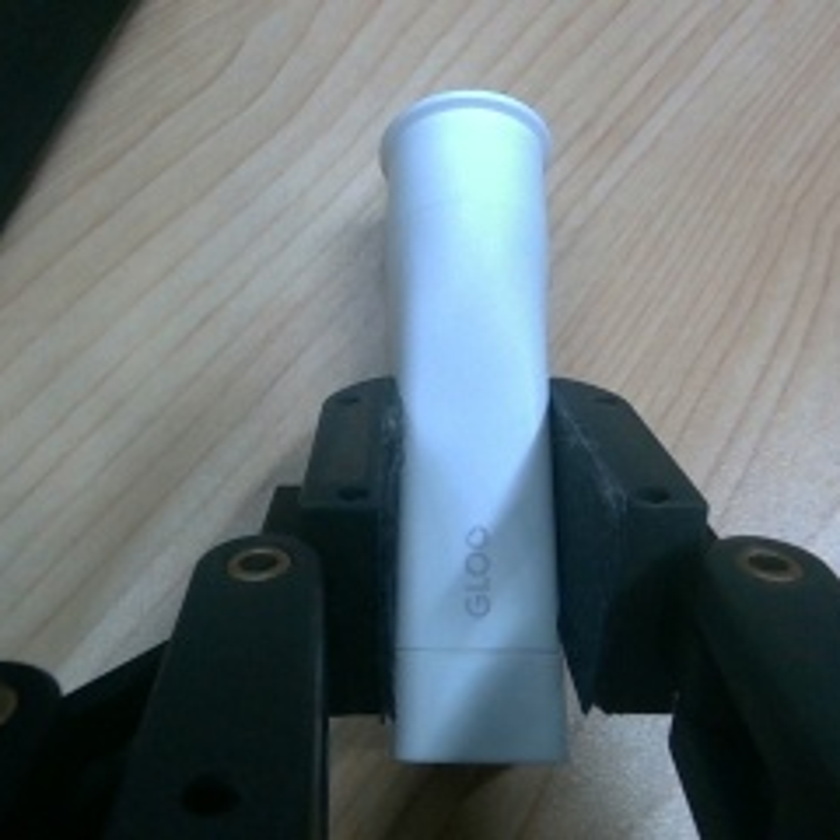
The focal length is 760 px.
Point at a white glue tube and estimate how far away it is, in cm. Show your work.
Pixel: (477, 666)
Edges: (403, 429), (543, 426)
Apparent span = √((543 - 403)² + (429 - 426)²) = 140 px
Physical span ≈ 1.7 cm
Distance from the camera = focal length · physical span / apparent span = 760 · 1.7 / 140 = 9.2 cm
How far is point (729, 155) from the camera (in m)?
0.142
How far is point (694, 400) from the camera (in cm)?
12.2
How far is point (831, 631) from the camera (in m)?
0.065
